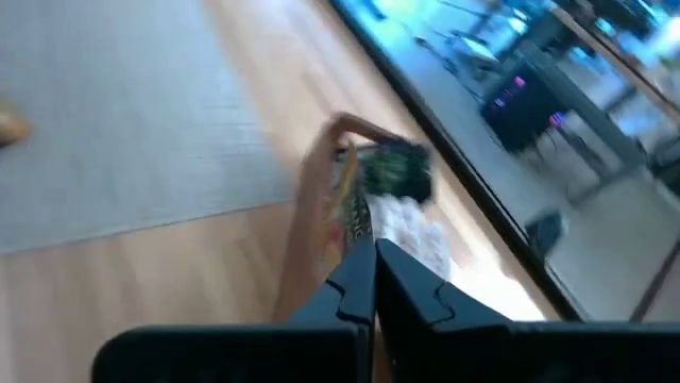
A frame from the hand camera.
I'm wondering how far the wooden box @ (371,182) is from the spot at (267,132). Estimated: 12 cm.
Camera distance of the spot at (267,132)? Roughly 32 cm.
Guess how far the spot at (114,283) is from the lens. About 19 cm.
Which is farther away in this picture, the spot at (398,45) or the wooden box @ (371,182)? The spot at (398,45) is further.
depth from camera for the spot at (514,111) It's about 273 cm away.
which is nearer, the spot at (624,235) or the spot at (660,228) the spot at (624,235)
